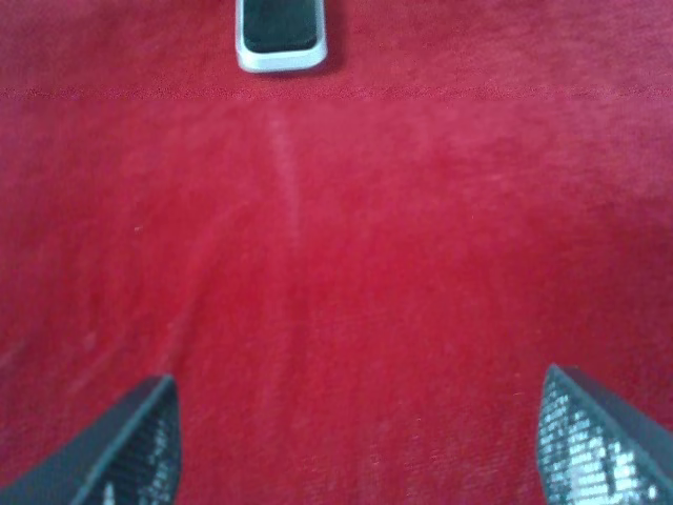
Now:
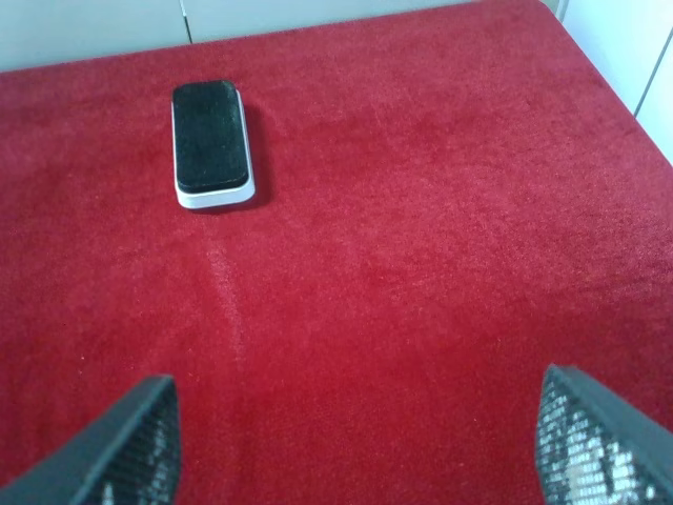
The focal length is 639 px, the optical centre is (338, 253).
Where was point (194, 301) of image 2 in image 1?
[252, 177]
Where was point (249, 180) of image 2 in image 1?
[321, 41]
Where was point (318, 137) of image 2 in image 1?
out of view
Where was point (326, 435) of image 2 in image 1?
[380, 331]
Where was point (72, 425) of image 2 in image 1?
[129, 294]
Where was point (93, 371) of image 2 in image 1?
[149, 242]
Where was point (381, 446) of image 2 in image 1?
[435, 349]
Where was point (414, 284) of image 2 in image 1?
[490, 179]
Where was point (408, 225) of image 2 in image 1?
[491, 109]
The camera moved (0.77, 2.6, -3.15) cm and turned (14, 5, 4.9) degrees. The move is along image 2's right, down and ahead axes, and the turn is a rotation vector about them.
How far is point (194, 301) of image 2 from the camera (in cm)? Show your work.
Match in image 1: (252, 177)
Lens distortion: small
Corrected for the turn = (252, 177) rotated by (-14, -5, -4.9) degrees = (194, 344)
Disparity in y = 344 − 301 = 43 px
Pixels from centre = 344 − 253 = 91 px
Depth = (focal length × move down − pixels from centre × move ahead) ÷ disparity = (639 × 2.6 − 91 × (-3.15)) ÷ 43 = (1661.4 − (-286.65)) ÷ 43 = 1948.05 ÷ 43 = 45.3 cm
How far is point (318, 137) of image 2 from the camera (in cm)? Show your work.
Match in image 1: out of view, so can't triangulate
Depth ≈ 55.3 cm
